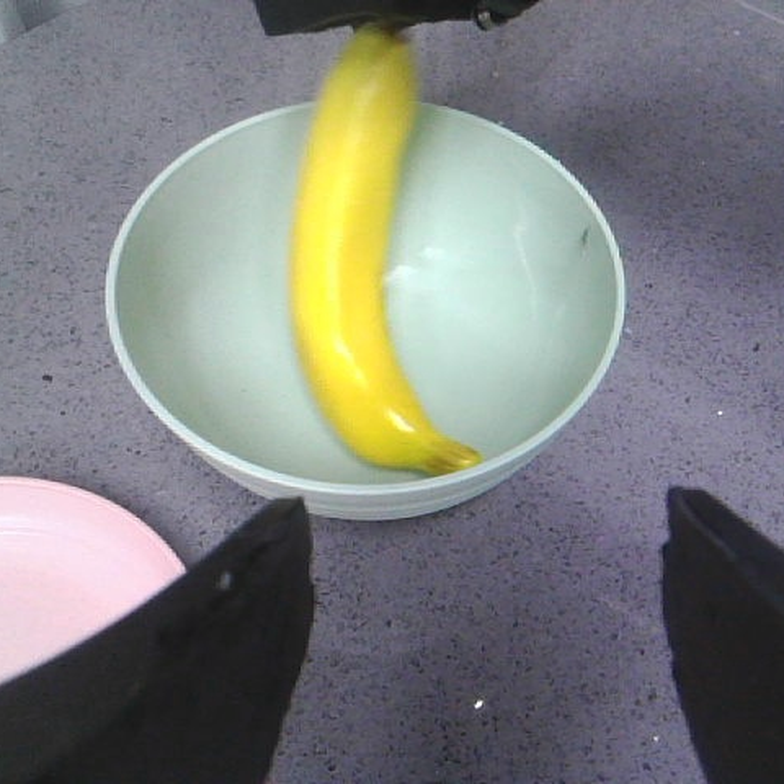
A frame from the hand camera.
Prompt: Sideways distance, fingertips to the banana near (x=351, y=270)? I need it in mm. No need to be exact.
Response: 52 to the left

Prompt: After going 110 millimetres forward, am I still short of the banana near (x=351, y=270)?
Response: Yes.

